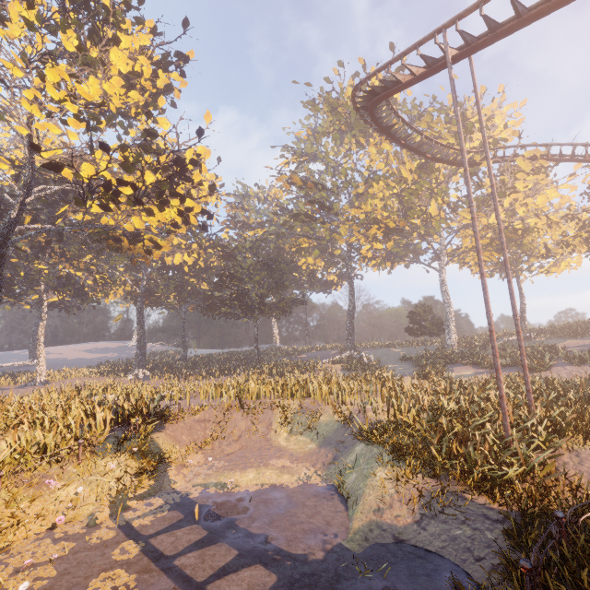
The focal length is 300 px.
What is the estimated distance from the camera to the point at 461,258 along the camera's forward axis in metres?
44.9

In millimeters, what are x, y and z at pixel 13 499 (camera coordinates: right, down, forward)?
(-7529, 5459, 7887)

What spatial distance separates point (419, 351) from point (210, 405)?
33363 mm

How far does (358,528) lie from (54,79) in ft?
68.3

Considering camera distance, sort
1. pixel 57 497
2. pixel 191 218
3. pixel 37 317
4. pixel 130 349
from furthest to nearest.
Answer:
pixel 130 349
pixel 37 317
pixel 191 218
pixel 57 497

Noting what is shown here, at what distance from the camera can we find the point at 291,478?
1052 centimetres

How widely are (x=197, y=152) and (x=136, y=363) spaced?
32.8 metres

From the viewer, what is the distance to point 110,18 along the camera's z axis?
18766mm

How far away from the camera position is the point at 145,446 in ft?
35.3

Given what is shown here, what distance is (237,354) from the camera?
2008 inches

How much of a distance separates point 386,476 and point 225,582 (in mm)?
4878

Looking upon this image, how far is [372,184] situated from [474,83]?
23.6 meters

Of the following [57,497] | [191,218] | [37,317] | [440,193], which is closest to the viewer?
[57,497]

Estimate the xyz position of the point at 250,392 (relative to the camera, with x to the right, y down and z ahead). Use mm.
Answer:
(-2714, 5903, 17906)

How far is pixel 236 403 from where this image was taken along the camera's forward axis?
15219 mm

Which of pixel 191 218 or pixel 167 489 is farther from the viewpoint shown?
pixel 191 218

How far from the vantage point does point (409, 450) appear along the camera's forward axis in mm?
9305

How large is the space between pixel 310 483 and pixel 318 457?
67.9 inches

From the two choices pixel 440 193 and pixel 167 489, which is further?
pixel 440 193

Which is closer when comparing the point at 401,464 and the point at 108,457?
the point at 401,464

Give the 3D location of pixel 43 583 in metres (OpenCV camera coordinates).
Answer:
(-5.10, 5.85, 5.99)

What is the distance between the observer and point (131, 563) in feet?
21.3

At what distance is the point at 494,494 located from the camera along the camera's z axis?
7.46 meters
